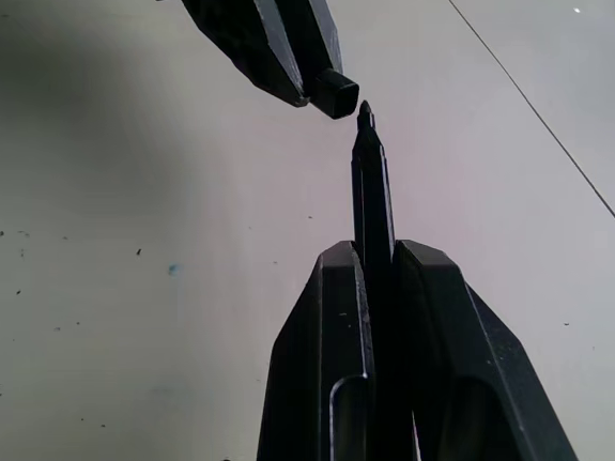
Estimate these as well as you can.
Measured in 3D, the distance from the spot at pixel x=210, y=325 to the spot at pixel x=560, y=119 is 22.6 cm.
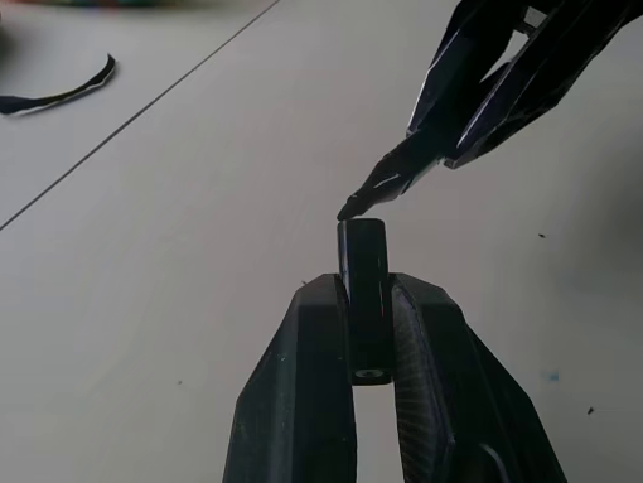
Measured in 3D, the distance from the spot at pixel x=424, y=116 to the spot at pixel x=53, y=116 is 18.6 cm.
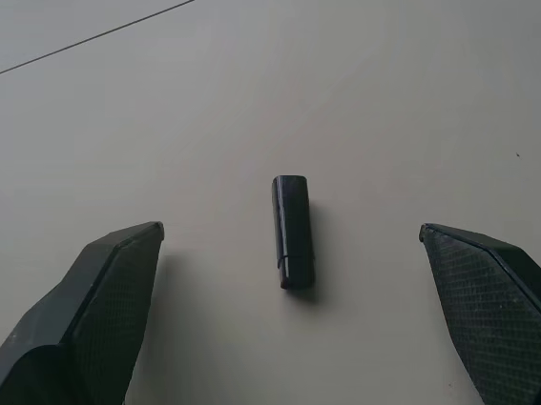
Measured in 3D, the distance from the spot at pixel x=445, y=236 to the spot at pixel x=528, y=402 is 3.7 cm.
